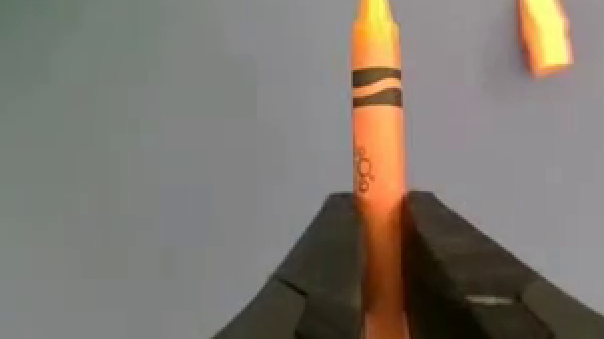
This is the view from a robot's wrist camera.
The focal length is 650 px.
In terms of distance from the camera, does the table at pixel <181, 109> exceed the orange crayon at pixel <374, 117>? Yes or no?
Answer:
yes
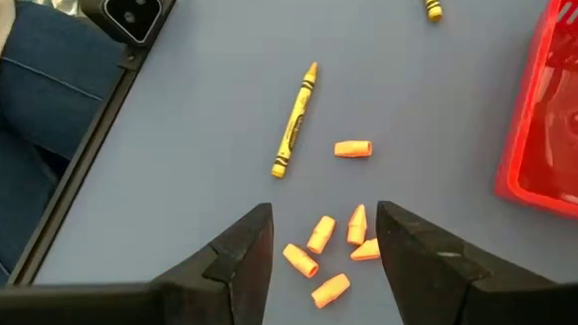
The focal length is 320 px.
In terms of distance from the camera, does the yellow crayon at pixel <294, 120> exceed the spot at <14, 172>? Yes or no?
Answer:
no
